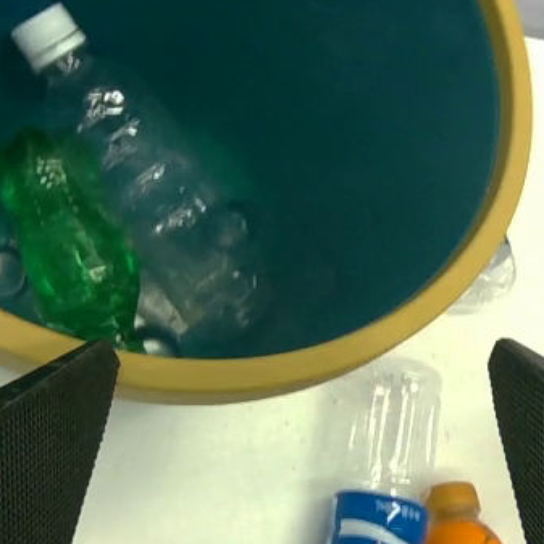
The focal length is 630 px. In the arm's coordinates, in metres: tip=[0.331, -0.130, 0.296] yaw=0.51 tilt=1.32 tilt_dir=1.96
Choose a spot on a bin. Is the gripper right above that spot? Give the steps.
Bin: pixel (326, 34)
Going straight down, the gripper lands at: (113, 508)
Gap right in the image ≈ 0.045 m
Gap up in the image ≈ 0.207 m
Image right, in the arm's axes = (cos(yaw), sin(yaw)) = (cos(0.51), sin(0.51)) = (0.873, 0.488)
Image up, in the arm's axes = (-sin(yaw), cos(yaw)) = (-0.488, 0.873)
Move = gap right × image right + gap up × image up = 0.045 × (0.873, 0.488) + 0.207 × (-0.488, 0.873) = (-0.062, 0.203) m
Target = tip + move = (0.331, -0.130) + (-0.062, 0.203) = (0.269, 0.073) m
Length of the move = √((-0.062)² + 0.203²) = 0.212 m
Lined up (within 0.02 m)? 0.212 ≥ 0.02, so no
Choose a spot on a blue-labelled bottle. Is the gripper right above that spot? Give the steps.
Blue-labelled bottle: pixel (388, 404)
Going straight down, the gripper lands at: (113, 508)
Gap right in the image ≈ 0.195 m
Gap up in the image ≈ 0.085 m
Image right, in the arm's axes = (cos(yaw), sin(yaw)) = (cos(0.51), sin(0.51)) = (0.873, 0.488)
Image up, in the arm's axes = (-sin(yaw), cos(yaw)) = (-0.488, 0.873)
Move = gap right × image right + gap up × image up = 0.195 × (0.873, 0.488) + 0.085 × (-0.488, 0.873) = (0.129, 0.169) m
Target = tip + move = (0.331, -0.130) + (0.129, 0.169) = (0.460, 0.039) m
Length of the move = √(0.129² + 0.169²) = 0.213 m
Lined up (within 0.02 m)? 0.213 ≥ 0.02, so no
